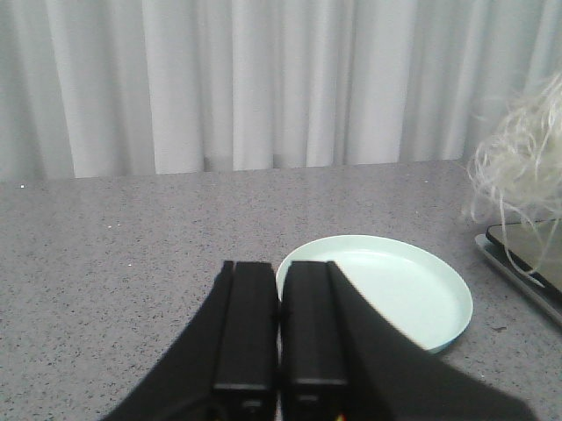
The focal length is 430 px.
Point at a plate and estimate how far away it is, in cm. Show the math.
Pixel: (418, 293)
Edges: (291, 251), (471, 316)
Apparent span = sqrt((471 - 291)^2 + (316 - 251)^2) = 191 px
Physical span ≈ 19.0 cm
Distance = focal length * physical span / apparent span = 430 * 19.0 / 191 = 42.8 cm
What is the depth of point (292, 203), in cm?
65.8
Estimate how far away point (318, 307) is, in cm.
9.6
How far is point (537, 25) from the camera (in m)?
0.753
